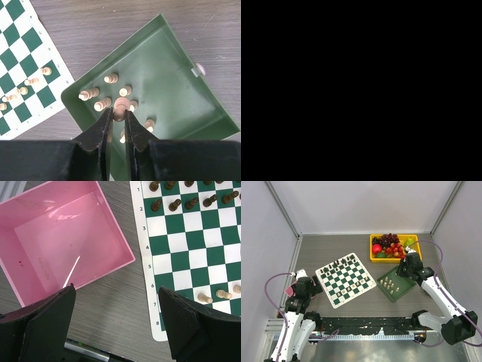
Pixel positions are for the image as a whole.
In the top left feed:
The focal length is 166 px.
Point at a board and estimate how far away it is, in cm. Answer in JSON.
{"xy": [11, 56], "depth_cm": 34.7}
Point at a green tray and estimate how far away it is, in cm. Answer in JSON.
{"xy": [184, 93], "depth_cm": 27.3}
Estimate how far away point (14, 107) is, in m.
0.365
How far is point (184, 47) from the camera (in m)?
0.264
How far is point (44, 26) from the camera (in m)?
0.319
